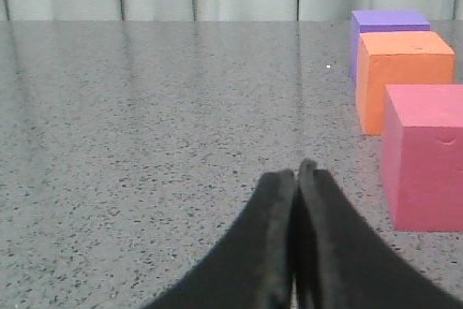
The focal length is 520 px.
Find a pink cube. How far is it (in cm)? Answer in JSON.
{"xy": [451, 136], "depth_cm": 25.4}
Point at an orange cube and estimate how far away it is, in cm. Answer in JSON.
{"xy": [392, 58], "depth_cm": 36.1}
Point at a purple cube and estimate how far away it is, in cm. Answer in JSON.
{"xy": [373, 20], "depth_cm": 46.3}
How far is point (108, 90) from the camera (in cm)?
47.2
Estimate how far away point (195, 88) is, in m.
0.474
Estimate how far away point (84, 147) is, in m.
0.365
